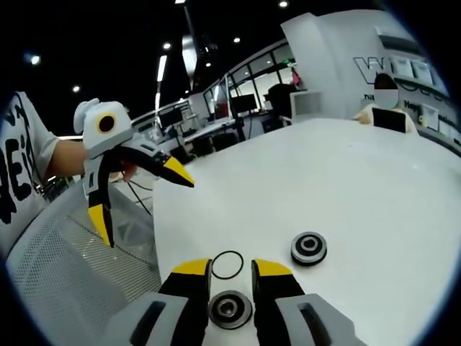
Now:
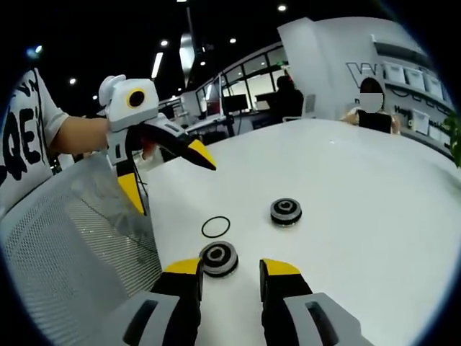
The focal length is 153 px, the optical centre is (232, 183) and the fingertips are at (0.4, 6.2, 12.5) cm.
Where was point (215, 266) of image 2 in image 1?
[226, 321]
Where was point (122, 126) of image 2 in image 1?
[97, 152]
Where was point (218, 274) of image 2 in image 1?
[230, 328]
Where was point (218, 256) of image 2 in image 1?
[229, 311]
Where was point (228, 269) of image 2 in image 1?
[240, 324]
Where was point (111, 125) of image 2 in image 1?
[87, 152]
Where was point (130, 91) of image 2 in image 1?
[100, 116]
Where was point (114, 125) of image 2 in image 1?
[89, 152]
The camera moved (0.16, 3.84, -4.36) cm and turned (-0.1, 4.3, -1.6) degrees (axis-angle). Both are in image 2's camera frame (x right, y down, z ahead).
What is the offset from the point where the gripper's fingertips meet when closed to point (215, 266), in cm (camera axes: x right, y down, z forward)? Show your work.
Same point in image 1: (226, 321)
Lens distortion: too large to triangulate
Depth by eye ≈ 13.7 cm
Right of the camera ≈ -1.7 cm
Down from the camera ≈ 8.3 cm
Offset = (right, down, depth) - fingertips = (-1.7, 8.3, 13.7) - (0.4, 6.2, 12.5) = (-2.1, 2.1, 1.2) cm
If I closed now, would that point be between the fingertips? no
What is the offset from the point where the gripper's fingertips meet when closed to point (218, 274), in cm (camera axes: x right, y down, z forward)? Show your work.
Same point in image 1: (230, 328)
Lens distortion: too large to triangulate
Depth by eye ≈ 13.8 cm
Right of the camera ≈ -1.4 cm
Down from the camera ≈ 9.5 cm
Offset = (right, down, depth) - fingertips = (-1.4, 9.5, 13.8) - (0.4, 6.2, 12.5) = (-1.8, 3.3, 1.3) cm
If I closed now, would that point be between the fingertips? no
